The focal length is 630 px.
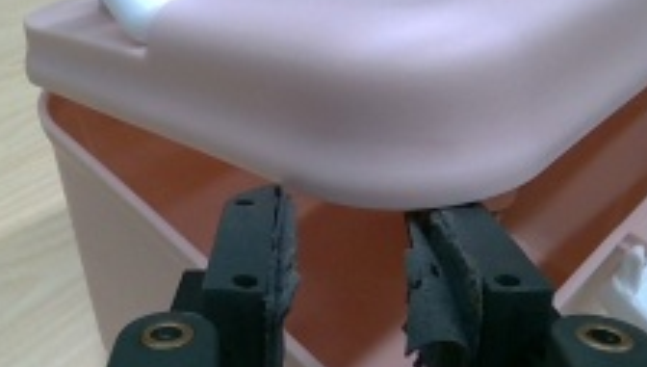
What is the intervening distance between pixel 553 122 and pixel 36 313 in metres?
0.25

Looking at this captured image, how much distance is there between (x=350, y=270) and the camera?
1.042ft

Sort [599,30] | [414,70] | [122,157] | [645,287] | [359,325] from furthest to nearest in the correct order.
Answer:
1. [359,325]
2. [122,157]
3. [645,287]
4. [599,30]
5. [414,70]

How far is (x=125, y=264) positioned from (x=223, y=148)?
8.0 cm

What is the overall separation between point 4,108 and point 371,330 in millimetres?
274

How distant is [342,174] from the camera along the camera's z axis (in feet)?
0.33

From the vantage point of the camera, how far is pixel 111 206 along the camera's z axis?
173 mm

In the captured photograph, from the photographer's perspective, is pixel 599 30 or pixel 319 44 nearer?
pixel 319 44

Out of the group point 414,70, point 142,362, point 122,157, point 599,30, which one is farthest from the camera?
point 122,157

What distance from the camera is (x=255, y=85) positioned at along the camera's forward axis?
0.358ft

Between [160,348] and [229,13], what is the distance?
7.3 centimetres

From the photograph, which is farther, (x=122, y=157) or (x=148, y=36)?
(x=122, y=157)

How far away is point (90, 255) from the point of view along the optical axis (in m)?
0.21

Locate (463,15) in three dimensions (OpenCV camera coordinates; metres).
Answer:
(0.021, -0.026, 0.098)

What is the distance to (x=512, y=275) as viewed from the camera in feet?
0.25

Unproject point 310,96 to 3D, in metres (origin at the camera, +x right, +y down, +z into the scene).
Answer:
(-0.002, -0.013, 0.098)

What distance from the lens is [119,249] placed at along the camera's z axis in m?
0.18

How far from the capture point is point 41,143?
1.208 ft

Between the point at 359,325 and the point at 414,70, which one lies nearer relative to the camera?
the point at 414,70

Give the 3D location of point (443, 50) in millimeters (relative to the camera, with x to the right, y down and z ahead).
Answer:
(18, -20, 94)

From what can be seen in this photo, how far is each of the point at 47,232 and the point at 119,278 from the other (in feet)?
0.45

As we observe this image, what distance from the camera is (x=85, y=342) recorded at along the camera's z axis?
26.7 centimetres

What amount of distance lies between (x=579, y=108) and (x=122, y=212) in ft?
0.37
